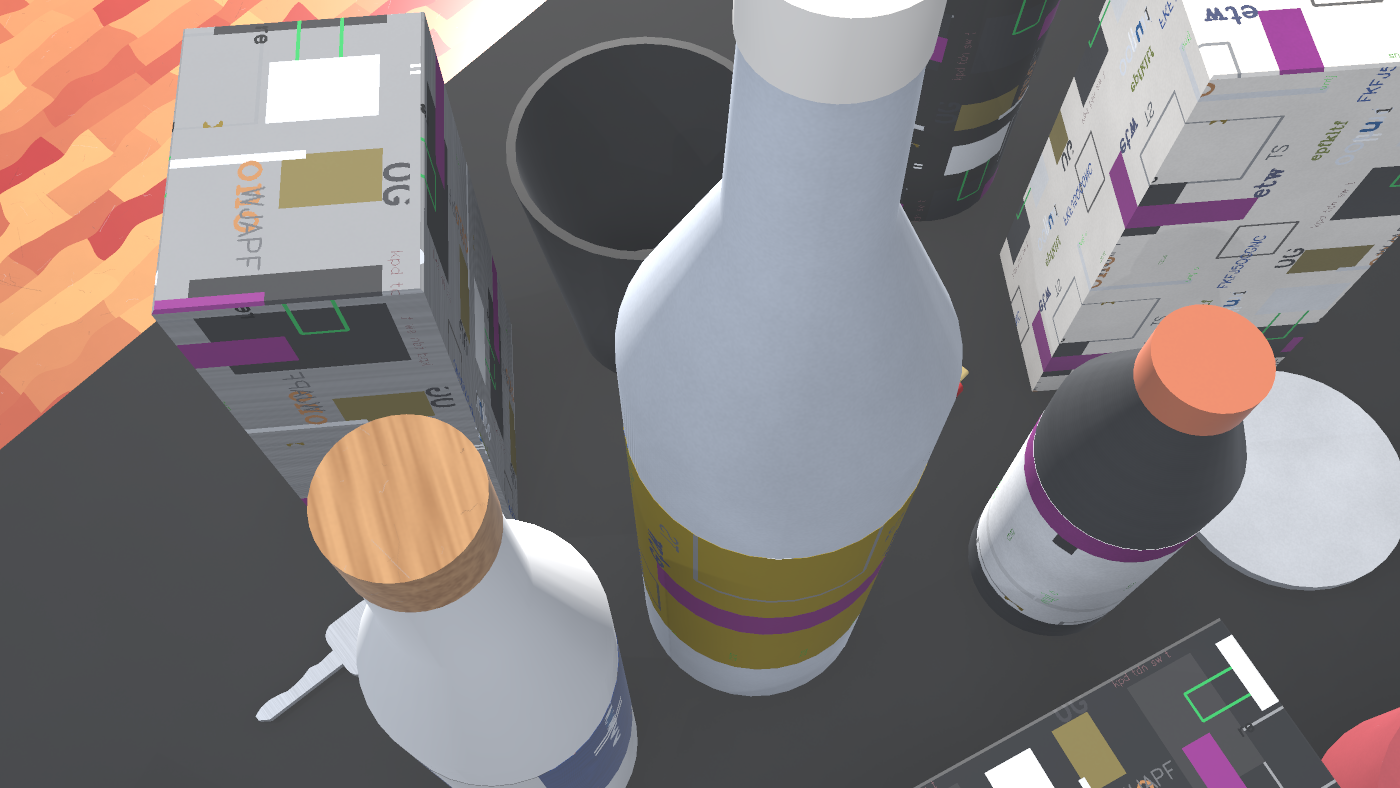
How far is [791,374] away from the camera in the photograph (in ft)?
0.746

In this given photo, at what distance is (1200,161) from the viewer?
1.109 ft

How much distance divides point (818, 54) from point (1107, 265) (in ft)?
0.818

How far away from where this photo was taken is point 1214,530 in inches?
17.32

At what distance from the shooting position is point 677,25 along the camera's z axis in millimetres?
547

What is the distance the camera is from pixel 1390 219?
376 millimetres

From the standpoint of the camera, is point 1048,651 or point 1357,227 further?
point 1048,651

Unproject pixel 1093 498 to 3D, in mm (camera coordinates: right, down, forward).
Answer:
(106, 28, 329)

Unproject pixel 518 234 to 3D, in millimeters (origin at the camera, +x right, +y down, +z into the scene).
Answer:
(-74, -65, 499)

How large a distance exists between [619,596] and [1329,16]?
28.1cm

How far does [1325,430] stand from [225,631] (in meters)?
0.408

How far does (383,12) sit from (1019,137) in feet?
3.559

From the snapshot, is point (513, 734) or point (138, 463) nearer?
point (513, 734)

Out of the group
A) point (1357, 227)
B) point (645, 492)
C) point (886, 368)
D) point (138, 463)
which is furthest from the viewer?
point (138, 463)

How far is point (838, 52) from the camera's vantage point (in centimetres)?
16.2

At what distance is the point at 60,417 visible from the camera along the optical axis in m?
0.462

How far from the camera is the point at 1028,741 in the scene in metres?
0.323
